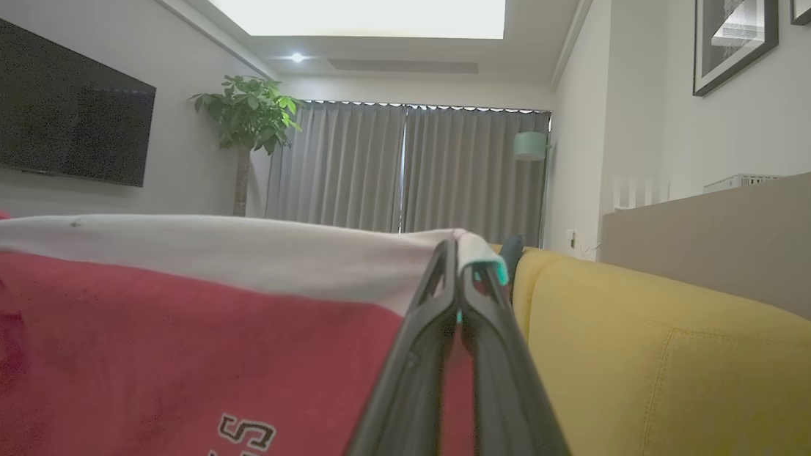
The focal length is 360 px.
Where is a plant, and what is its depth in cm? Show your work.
Pixel: (252, 112)
Endpoints: (240, 146), (250, 76)
Span in the image = sqrt((250 - 240)**2 + (146 - 76)**2) = 71 px
Physical span ~ 62.1 cm
Distance = focal length * physical span / span in the image = 360 * 62.1 / 71 = 314.9 cm
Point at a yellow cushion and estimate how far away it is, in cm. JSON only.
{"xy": [685, 370], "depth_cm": 41.4}
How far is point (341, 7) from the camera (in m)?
2.82
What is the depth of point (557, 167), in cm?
313.9
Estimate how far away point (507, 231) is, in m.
3.77
